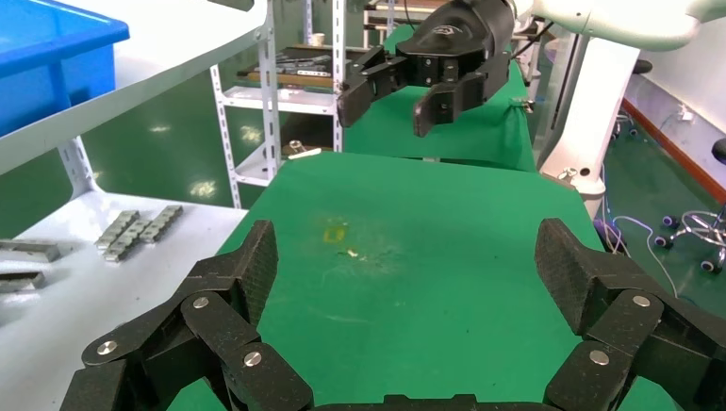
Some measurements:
In this image, the depth of point x=305, y=235 is roughly 0.64 meters.
The camera sees point x=658, y=225 at a depth of 2.15 meters.
Between point x=417, y=407 and point x=182, y=373, the one that lies farther from the camera is point x=182, y=373.
The camera sees point x=145, y=27 at a depth of 0.60 meters.
Given point x=106, y=237 and point x=81, y=43, the farther one from the lens is point x=106, y=237.
